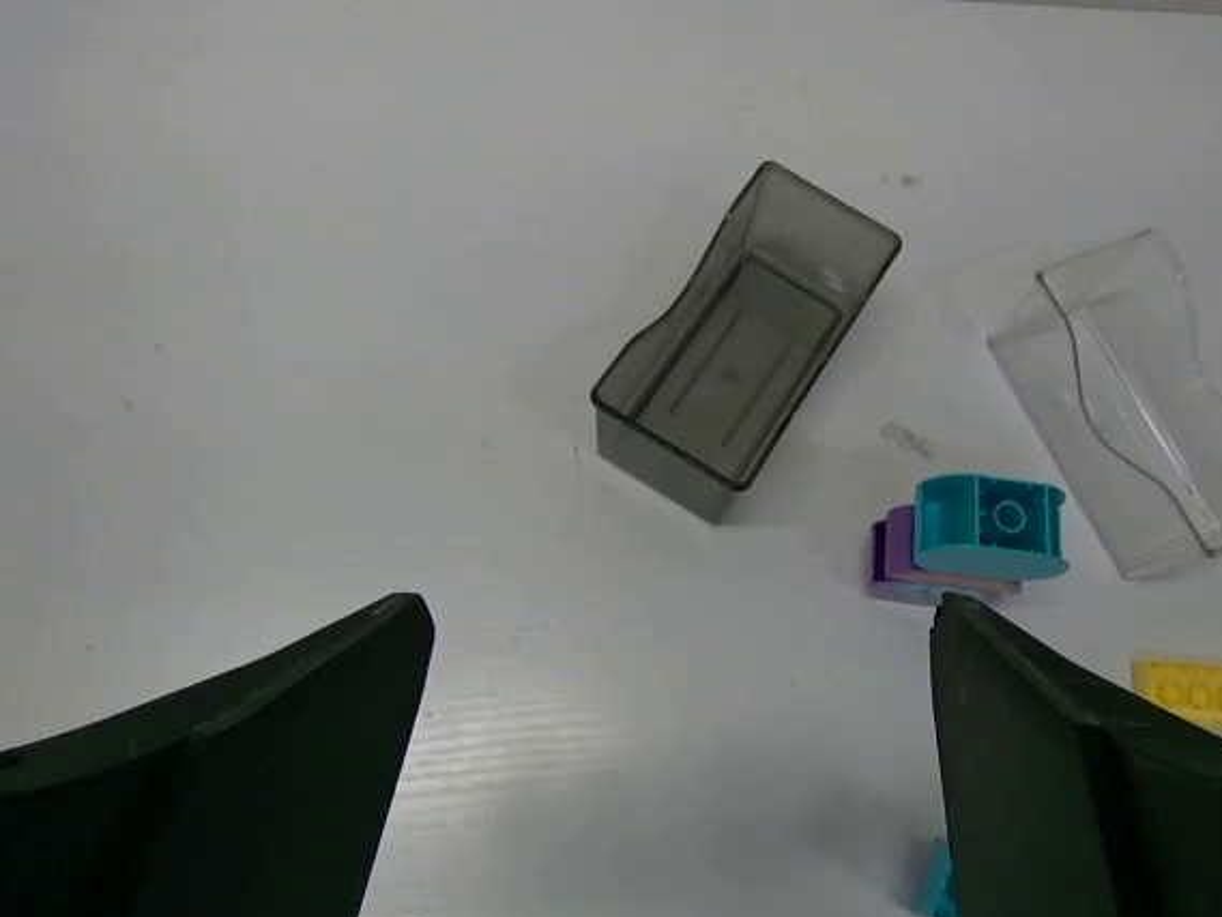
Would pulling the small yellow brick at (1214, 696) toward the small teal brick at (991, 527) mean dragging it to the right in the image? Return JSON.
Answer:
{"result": "no"}
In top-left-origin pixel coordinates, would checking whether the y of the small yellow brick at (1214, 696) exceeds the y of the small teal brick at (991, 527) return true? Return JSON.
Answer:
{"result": "yes"}
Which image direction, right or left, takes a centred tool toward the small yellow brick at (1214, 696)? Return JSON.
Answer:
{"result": "right"}
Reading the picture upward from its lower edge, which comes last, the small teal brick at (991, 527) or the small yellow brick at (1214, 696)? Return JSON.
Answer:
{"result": "the small teal brick"}
